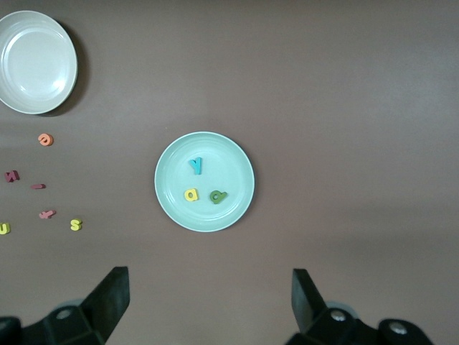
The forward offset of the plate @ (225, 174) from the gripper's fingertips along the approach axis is 40.0 centimetres.
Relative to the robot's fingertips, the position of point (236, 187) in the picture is higher.
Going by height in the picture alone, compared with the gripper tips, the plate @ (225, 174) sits higher.
